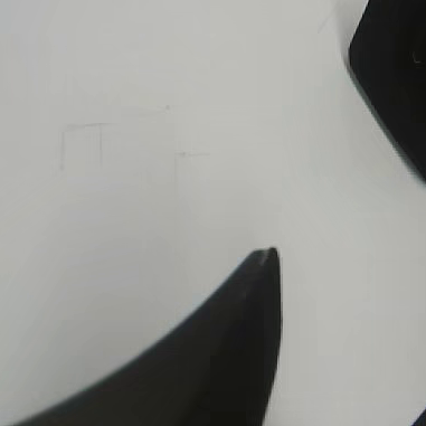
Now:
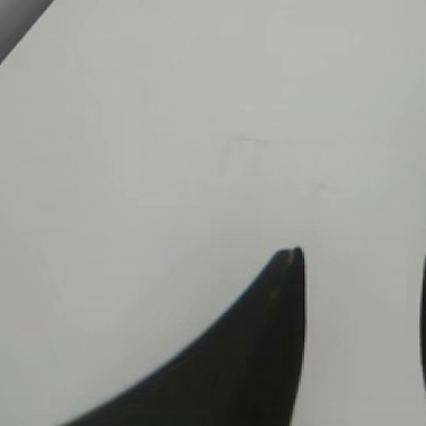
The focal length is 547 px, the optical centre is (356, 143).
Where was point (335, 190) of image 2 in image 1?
[198, 153]
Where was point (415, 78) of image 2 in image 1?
[257, 13]
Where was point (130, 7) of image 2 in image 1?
out of view
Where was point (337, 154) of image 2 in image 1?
[190, 115]
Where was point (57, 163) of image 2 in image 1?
out of view
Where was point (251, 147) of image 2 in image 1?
[89, 131]
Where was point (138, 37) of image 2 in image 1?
out of view
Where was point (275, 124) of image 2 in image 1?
[112, 99]
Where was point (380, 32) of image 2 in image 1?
out of view
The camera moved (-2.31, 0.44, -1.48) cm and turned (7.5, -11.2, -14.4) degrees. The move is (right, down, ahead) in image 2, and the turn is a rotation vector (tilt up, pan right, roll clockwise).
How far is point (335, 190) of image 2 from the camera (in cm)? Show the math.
In image 1: (198, 153)
Lens distortion: small
With the camera's turn undone = (198, 153) rotated by (-7.5, 11.2, 14.4) degrees = (301, 197)
Shift in x = 301 - 335 = -34 px
Pixels from centre = 301 - 356 = -55 px
Depth = (focal length × move right - pixels from centre × move ahead) / shift = (547 × (-2.31) - (-55) × (-1.48)) / (-34) = (-1263.57 - 81.4) / (-34) = -1344.97 / (-34) = 39.6 cm
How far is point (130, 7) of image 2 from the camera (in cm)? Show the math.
In image 1: out of view, so can't triangulate
Depth by eye ≈ 48.6 cm
